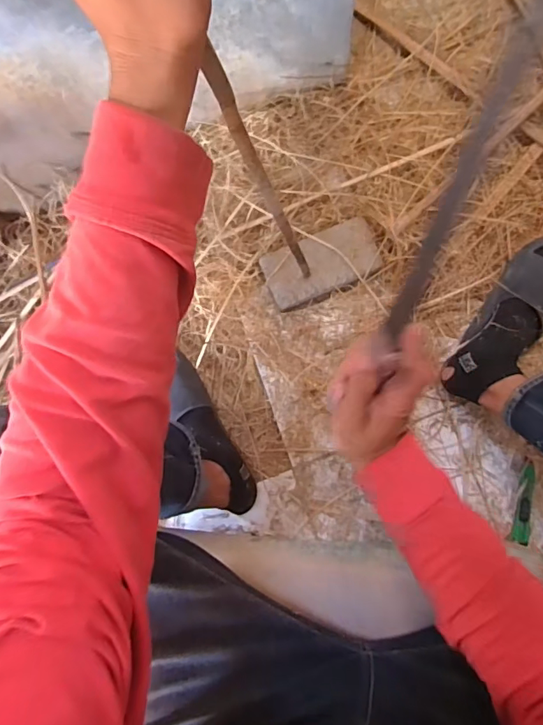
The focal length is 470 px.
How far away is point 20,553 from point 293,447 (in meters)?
0.624

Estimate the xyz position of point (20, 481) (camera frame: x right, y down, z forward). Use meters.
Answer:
(-0.133, 0.062, 0.273)

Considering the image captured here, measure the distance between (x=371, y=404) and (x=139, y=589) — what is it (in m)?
0.212

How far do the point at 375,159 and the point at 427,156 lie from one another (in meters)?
0.103

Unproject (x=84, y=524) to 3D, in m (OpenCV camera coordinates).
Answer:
(-0.101, 0.087, 0.278)

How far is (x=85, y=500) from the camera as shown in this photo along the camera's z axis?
27.8cm

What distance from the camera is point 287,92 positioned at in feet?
2.835

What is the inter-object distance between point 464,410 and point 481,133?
1.694 ft

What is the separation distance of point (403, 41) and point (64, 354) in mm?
983

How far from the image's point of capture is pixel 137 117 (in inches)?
9.13

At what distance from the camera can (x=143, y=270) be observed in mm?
263

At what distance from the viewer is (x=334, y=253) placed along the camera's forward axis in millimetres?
827

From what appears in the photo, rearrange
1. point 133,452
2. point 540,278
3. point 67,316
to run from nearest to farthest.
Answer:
point 67,316 < point 133,452 < point 540,278

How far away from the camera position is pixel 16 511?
0.900 feet

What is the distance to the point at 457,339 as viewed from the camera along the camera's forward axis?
84.7 centimetres

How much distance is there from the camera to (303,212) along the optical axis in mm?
872

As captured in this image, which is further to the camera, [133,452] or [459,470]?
[459,470]

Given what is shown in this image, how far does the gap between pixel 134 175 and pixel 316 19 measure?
0.675 meters

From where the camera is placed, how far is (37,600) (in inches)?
9.93

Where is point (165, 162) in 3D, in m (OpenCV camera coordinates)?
(-0.056, -0.108, 0.247)

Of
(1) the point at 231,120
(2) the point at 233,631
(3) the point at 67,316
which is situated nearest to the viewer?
(3) the point at 67,316

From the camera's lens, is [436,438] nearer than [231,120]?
No

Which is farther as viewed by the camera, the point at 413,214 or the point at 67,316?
the point at 413,214
